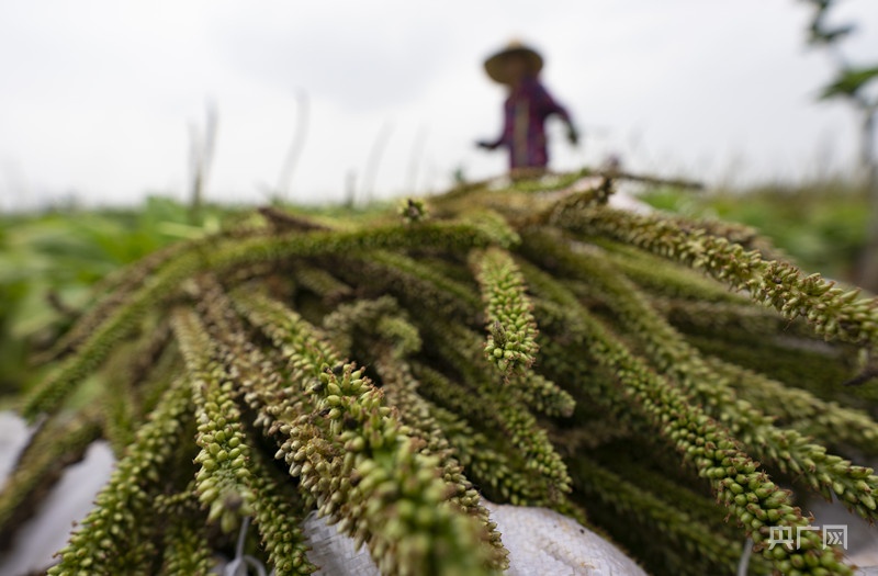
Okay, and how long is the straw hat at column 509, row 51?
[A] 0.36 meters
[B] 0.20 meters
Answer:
[A] 0.36 meters
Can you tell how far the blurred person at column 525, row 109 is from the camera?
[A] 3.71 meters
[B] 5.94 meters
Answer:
[A] 3.71 meters
